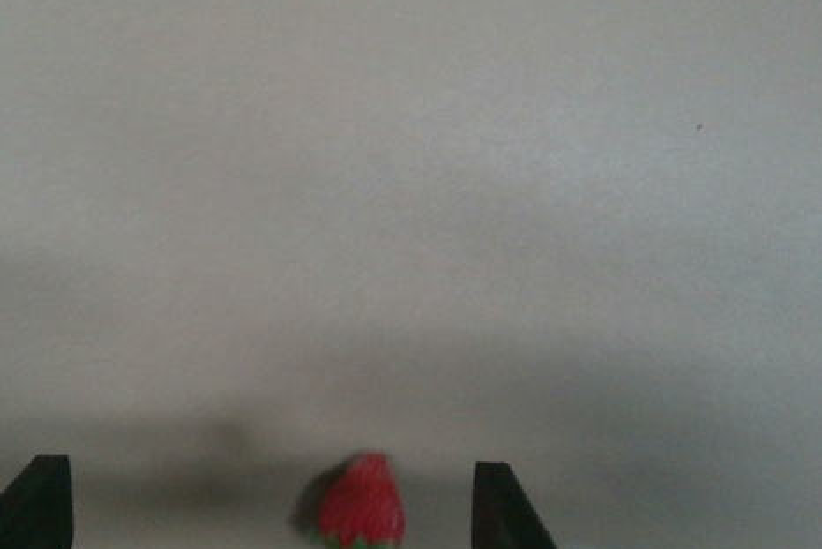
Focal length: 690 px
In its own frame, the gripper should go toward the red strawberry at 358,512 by 0.02 meters to the right and 0.03 meters down.
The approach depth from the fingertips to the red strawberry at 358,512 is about 0.06 meters.
